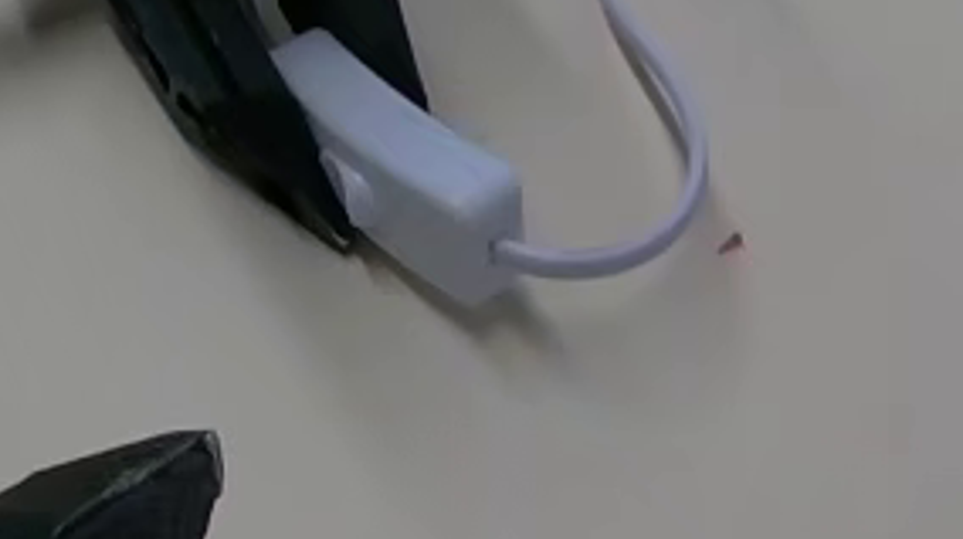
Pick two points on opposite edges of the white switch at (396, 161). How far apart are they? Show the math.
Actual span ≈ 2.4 cm
Edge pixels: (354, 223), (430, 115)
Span in the image = sqrt((430 - 354)^2 + (223 - 115)^2) = 132 px
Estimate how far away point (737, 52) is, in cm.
28.3
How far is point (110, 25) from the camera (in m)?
0.265
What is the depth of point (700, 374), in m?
0.238
